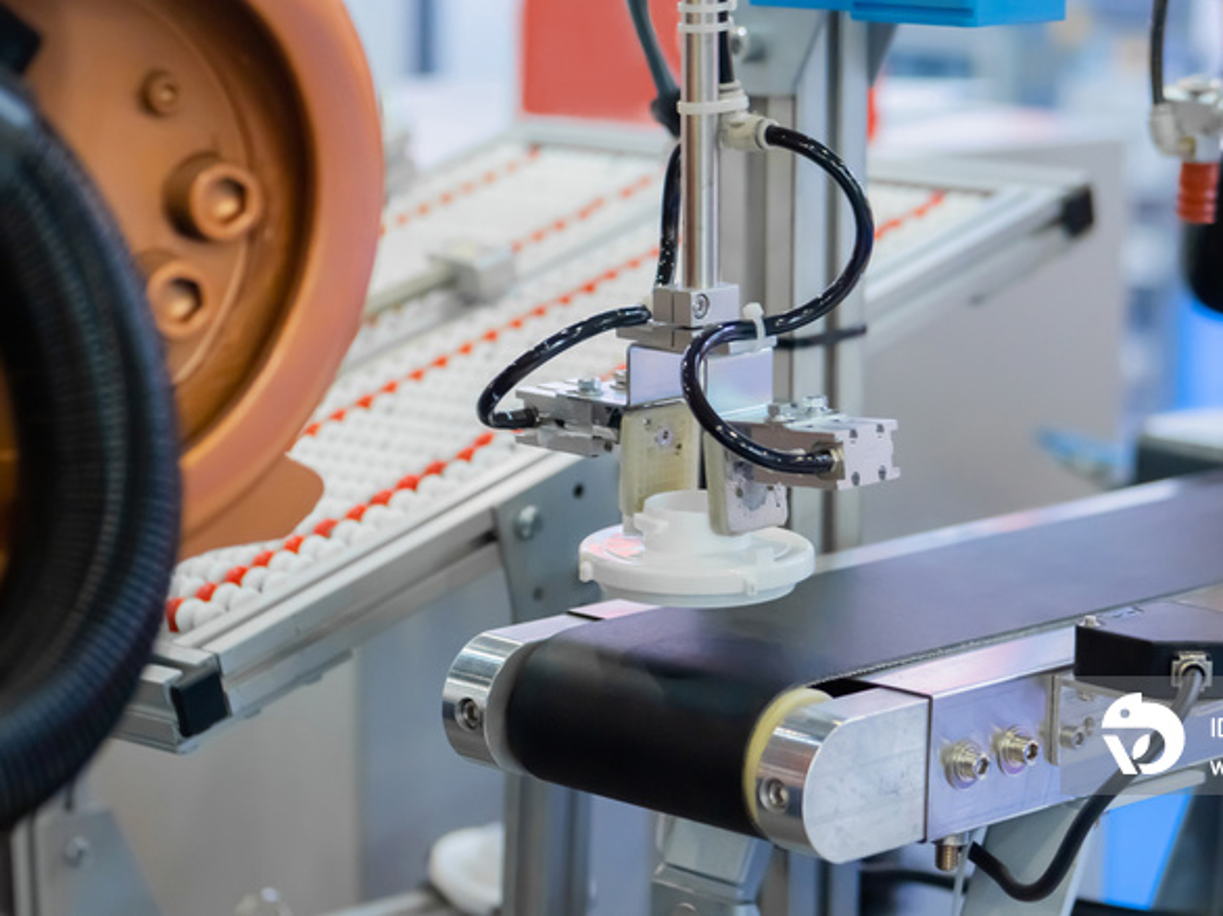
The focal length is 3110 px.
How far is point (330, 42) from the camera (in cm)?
123.5
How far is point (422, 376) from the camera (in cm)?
179.4
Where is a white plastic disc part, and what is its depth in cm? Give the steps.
Position in the image: (693, 558)
Edge pixels: (579, 551), (814, 564)
Apparent size = sqrt((814 - 579)^2 + (564 - 551)^2) = 235 px
True size: about 10.0 cm
Distance = focal length * true size / apparent size = 3110 * 10.0 / 235 = 132.3 cm
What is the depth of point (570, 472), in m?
1.613
